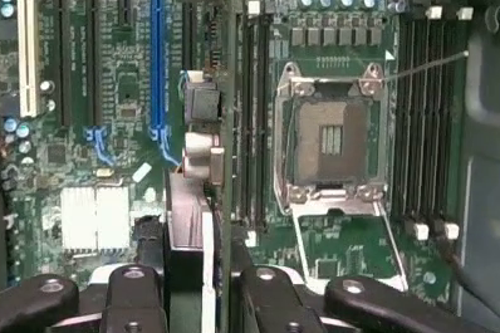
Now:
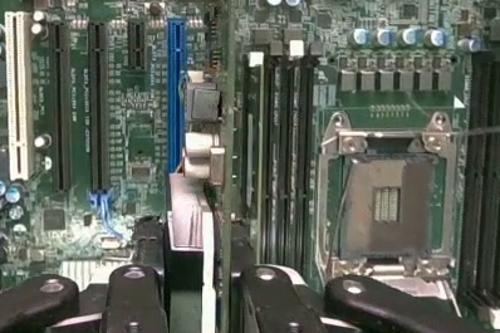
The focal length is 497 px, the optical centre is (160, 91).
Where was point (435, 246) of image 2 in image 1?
[372, 175]
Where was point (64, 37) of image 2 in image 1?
[65, 0]
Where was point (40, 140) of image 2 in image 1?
[46, 84]
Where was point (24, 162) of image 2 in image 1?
[32, 102]
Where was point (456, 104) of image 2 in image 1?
[387, 57]
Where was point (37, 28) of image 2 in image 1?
out of view
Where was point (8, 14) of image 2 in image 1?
out of view
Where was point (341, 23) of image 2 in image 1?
out of view
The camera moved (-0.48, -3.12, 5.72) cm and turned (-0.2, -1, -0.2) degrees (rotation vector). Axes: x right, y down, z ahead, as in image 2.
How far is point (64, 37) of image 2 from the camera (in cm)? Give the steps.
Match in image 1: (65, 0)
Lens distortion: small
Without the rotation = (65, 0) rotated by (0.2, 1, 0.2) degrees = (74, -2)
Disparity in y = -2 - 37 = -39 px
Pixels from centre = -2 - 91 = -93 px
Depth = (focal length · move down - pixels from centre · move ahead) / disparity = (497 · (-3.12) - (-93) · 5.72) / (-39) = (-1550.64 - (-531.96)) / (-39) = -1018.68 / (-39) = 26.1 cm
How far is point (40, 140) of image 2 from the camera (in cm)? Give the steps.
Match in image 1: (46, 84)
Lens distortion: small
Without the rotation = (46, 84) rotated by (0.2, 1, 0.2) degrees = (55, 82)
Disparity in y = 82 - 140 = -58 px
Pixels from centre = 82 - 91 = -9 px
Depth = (focal length · move down - pixels from centre · move ahead) / disparity = (497 · (-3.12) - (-9) · 5.72) / (-58) = (-1550.64 - (-51.48)) / (-58) = -1499.16 / (-58) = 25.8 cm
